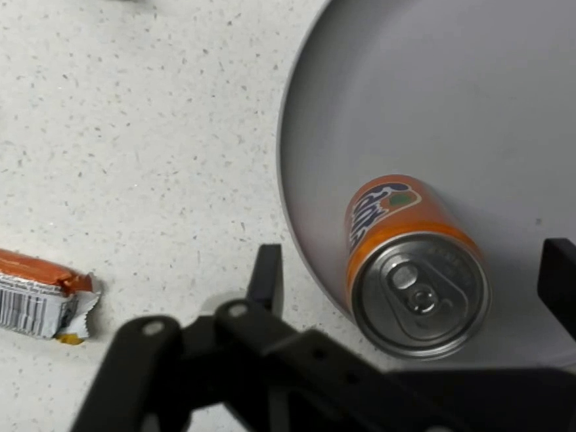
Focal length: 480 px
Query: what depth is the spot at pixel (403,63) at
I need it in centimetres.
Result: 25.5 cm.
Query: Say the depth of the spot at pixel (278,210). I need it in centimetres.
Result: 28.1 cm.
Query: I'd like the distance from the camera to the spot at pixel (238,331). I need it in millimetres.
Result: 109 mm.
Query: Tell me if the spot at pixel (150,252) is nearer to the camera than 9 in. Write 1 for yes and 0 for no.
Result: 0
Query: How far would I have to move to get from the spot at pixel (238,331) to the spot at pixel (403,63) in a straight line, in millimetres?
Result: 196 mm.
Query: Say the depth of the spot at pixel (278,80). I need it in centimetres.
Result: 26.3 cm.
